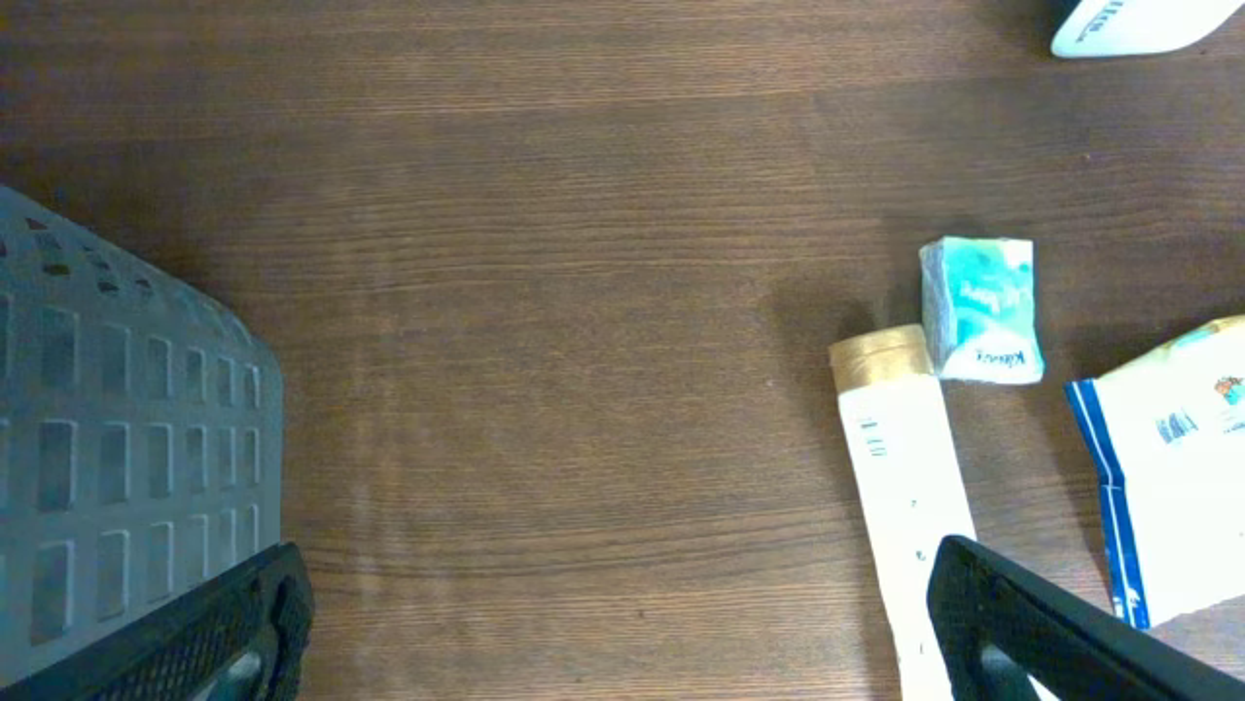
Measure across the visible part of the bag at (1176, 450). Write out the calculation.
Real size ≈ 13.5 cm
Endpoints: (1155, 349), (1209, 604)
Apparent size = √((1209 − 1155)² + (604 − 349)²) = 261 px
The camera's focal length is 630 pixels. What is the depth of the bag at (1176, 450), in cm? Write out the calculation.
Depth = focal length × real size ÷ apparent size = 630 × 13.5 ÷ 261 = 32.6 cm
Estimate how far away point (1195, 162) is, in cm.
36.6
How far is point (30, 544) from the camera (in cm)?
17.0
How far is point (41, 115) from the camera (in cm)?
39.2
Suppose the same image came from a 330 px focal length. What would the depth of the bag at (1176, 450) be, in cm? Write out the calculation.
Depth = focal length × real size ÷ apparent size = 330 × 13.5 ÷ 261 = 17.1 cm
